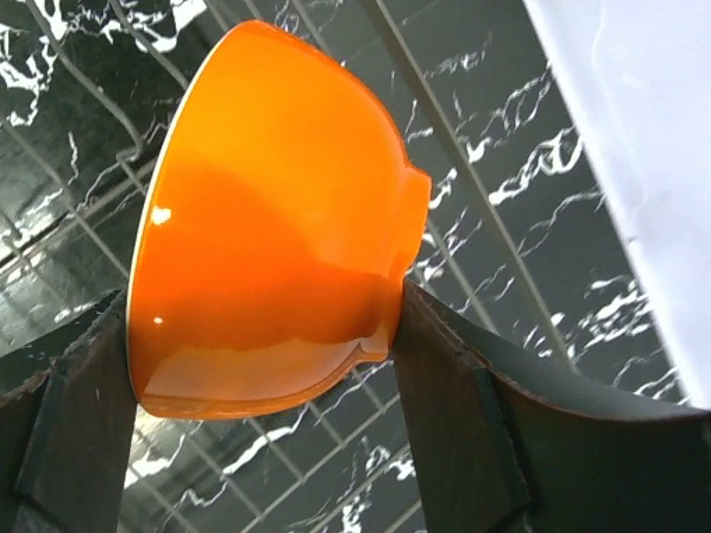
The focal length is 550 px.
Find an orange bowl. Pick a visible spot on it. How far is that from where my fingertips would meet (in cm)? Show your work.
Where the fingertips would meet: pixel (269, 289), depth: about 14.9 cm
Orange bowl: pixel (285, 218), depth: about 11.1 cm
Forward = object depth - fingertip depth = 11.1 - 14.9 = -3.8 cm
Right of the fingertips: about 0.4 cm
Down from the fingertips: about -1.9 cm
Distance = sqrt(forward^2 + right^2 + down^2) = sqrt((-3.8)^2 + 0.4^2 + (-1.9)^2) = 4.3 cm
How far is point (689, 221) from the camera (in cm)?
33.9
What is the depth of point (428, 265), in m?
0.341
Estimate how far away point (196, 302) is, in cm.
10.8
